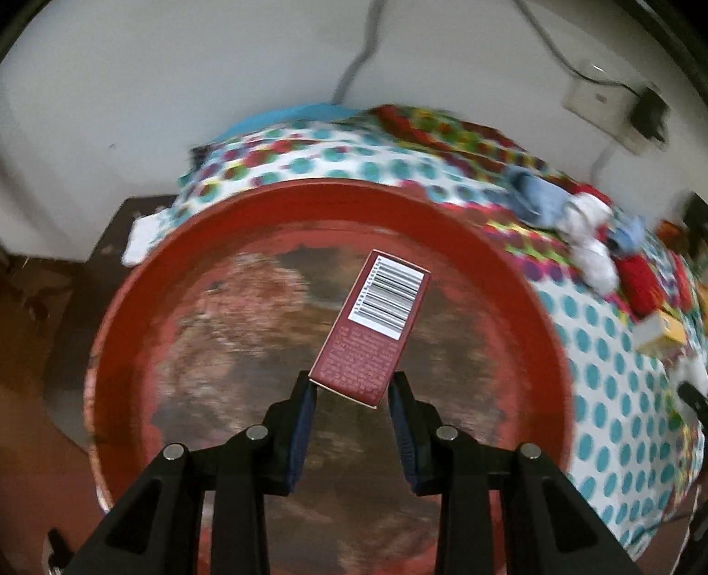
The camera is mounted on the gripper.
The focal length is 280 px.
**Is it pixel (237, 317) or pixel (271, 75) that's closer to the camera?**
pixel (237, 317)

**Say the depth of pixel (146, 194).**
46.4cm

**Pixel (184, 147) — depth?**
37.2cm

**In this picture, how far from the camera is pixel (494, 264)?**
19.5cm

